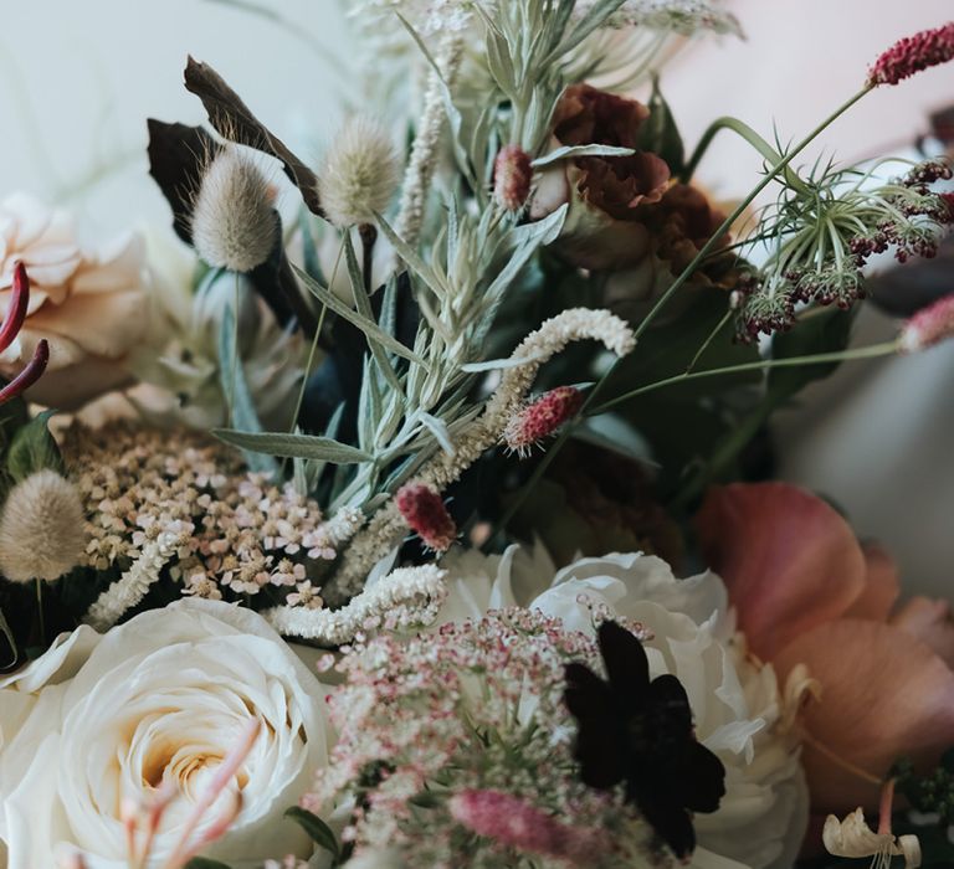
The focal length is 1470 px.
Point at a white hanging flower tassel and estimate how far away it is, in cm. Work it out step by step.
Pixel: (482, 430)
Edges: (326, 594), (599, 310)
Size in the image = √((599 − 326)² + (594 − 310)²) = 394 px
Physical size ≈ 8.8 cm
Depth = focal length × physical size ÷ size in the image = 1470 × 8.8 ÷ 394 = 32.8 cm
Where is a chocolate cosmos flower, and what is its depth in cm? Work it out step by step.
Pixel: (644, 739)
Edges: (599, 630), (693, 848)
Size in the image = √((693 − 599)² + (848 − 630)²) = 237 px
Physical size ≈ 4.9 cm
Depth = focal length × physical size ÷ size in the image = 1470 × 4.9 ÷ 237 = 30.4 cm
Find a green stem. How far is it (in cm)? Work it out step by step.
Pixel: (667, 298)
Edges: (488, 540), (868, 86)
Size in the image = √((868 − 488)² + (540 − 86)²) = 592 px
Physical size ≈ 13.3 cm
Depth = focal length × physical size ÷ size in the image = 1470 × 13.3 ÷ 592 = 33.0 cm
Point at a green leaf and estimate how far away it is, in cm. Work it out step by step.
Pixel: (239, 390)
Edges: (224, 307), (261, 472)
Size in the image = √((261 − 224)² + (472 − 307)²) = 169 px
Physical size ≈ 4.5 cm
Depth = focal length × physical size ÷ size in the image = 1470 × 4.5 ÷ 169 = 39.1 cm
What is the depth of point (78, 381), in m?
0.397
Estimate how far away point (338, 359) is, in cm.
38.4
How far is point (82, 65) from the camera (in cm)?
48.8
